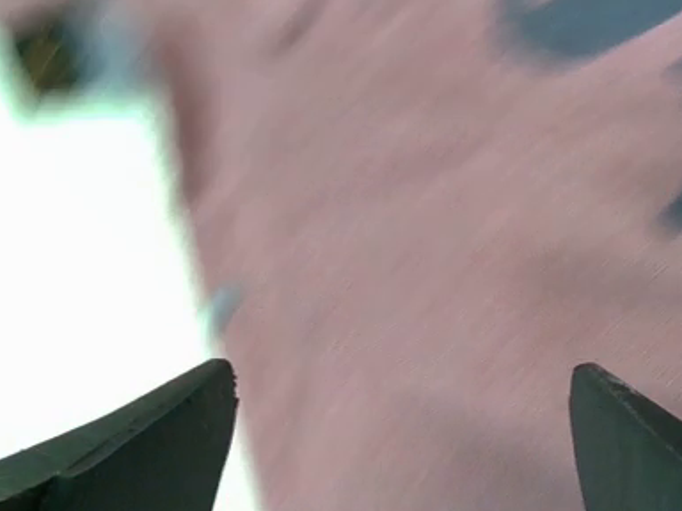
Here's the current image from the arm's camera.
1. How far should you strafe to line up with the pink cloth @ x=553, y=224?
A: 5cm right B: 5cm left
A
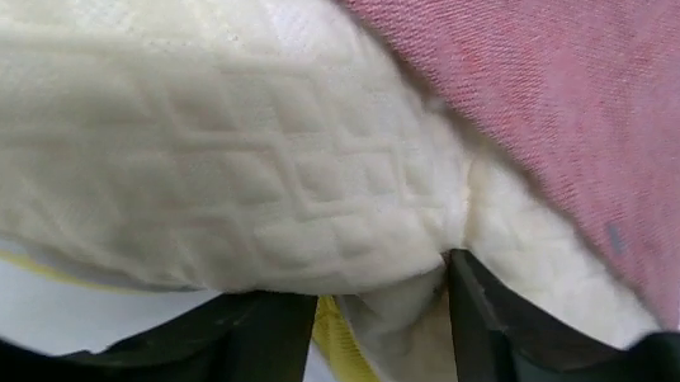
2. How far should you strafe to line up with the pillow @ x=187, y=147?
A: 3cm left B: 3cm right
A
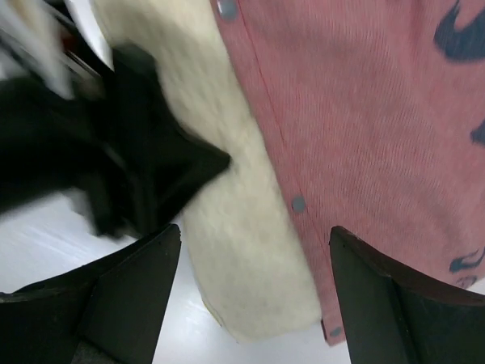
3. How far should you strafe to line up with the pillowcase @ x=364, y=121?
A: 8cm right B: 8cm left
A
